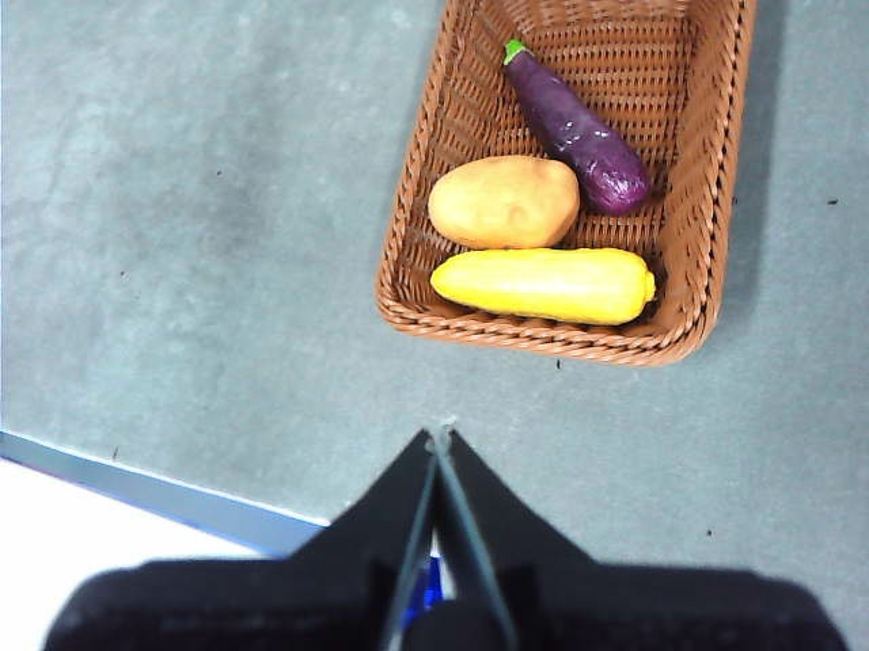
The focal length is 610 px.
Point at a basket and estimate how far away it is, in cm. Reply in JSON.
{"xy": [659, 67], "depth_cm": 41.8}
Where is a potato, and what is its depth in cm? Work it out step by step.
Location: (498, 202)
Endpoints: (428, 204), (579, 200)
Apparent size = sqrt((579 - 428)**2 + (204 - 200)**2) = 151 px
Physical size ~ 9.0 cm
Distance = focal length * physical size / apparent size = 610 * 9.0 / 151 = 36.4 cm
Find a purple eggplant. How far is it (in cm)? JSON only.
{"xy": [575, 136], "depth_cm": 37.2}
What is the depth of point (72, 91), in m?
0.633
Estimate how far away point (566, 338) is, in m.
0.323
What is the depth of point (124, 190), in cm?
56.3
